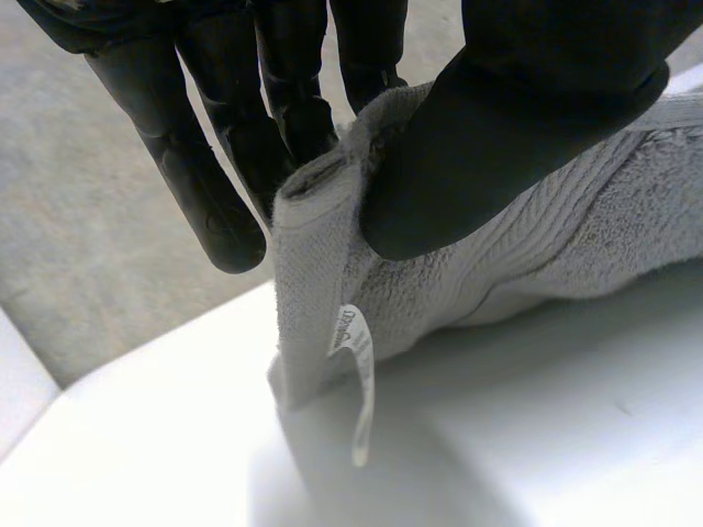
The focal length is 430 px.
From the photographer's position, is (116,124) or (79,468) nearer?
(79,468)

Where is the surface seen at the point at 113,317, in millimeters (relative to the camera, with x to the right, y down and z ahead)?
(-331, 70, 594)

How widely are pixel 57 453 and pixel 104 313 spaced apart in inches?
9.55

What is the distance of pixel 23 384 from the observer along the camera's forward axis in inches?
20.12

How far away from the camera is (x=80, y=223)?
1.851 feet

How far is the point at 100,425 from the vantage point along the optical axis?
402 mm

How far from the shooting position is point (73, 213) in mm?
560

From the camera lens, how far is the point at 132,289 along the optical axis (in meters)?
0.595

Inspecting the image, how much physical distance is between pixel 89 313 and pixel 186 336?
0.151 meters

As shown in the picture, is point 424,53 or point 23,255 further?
point 424,53

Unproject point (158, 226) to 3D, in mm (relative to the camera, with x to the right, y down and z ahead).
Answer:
(-266, -56, 590)

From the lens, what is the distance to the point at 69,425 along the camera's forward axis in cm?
43.7

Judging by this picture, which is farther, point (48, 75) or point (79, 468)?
point (48, 75)

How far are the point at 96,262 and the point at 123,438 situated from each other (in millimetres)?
310

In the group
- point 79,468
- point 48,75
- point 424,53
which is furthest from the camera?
point 424,53

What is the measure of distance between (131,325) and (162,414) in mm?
280

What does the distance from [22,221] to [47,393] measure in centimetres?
22.2

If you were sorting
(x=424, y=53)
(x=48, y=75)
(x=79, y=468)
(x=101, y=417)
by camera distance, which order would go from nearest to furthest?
(x=79, y=468)
(x=101, y=417)
(x=48, y=75)
(x=424, y=53)

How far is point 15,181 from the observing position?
0.537m

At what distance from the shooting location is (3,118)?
1.713ft

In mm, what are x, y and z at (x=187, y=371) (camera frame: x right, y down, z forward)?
(-168, 106, 436)

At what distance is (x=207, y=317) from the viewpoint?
0.585 m

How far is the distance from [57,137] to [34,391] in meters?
0.317
